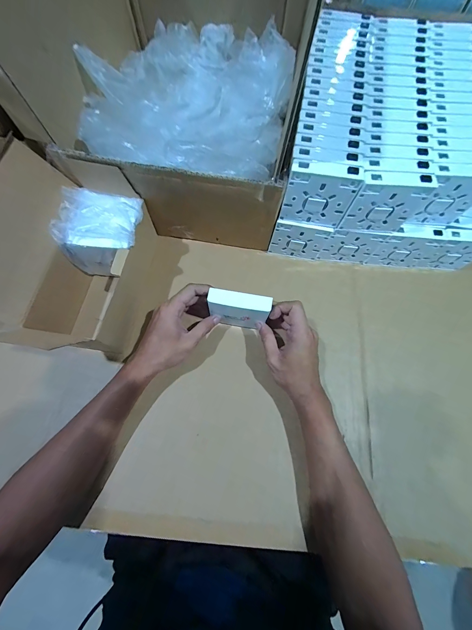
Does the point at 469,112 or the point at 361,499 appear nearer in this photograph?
the point at 361,499

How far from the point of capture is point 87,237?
34.8 centimetres

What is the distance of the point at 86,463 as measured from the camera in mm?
305

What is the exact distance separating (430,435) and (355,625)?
9.72 inches

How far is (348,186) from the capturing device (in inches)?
12.16

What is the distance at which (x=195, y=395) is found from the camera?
1.255ft

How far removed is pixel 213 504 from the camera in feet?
1.101

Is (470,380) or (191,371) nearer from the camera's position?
(191,371)

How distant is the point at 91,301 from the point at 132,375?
0.550ft

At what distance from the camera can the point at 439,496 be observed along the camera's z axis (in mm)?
350

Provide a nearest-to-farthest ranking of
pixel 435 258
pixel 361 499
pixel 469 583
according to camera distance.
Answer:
pixel 361 499
pixel 435 258
pixel 469 583

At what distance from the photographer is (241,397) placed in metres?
0.386

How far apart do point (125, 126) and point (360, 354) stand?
47.3 centimetres

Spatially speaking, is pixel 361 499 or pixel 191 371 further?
pixel 191 371

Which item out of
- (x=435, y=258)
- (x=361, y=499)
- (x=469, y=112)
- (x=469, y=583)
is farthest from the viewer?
(x=469, y=583)

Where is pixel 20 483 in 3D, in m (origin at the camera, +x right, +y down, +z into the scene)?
(-0.238, 0.186, 0.280)

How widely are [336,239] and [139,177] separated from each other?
30.2 centimetres

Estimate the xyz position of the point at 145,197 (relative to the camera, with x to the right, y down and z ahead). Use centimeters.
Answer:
(-13.3, -17.2, 37.1)

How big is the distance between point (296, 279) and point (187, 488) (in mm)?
370

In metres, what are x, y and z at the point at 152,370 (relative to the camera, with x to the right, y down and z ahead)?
(-0.109, 0.072, 0.333)

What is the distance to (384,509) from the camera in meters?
0.343

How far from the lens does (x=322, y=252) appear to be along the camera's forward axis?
44.2 centimetres

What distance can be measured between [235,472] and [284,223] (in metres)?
0.366
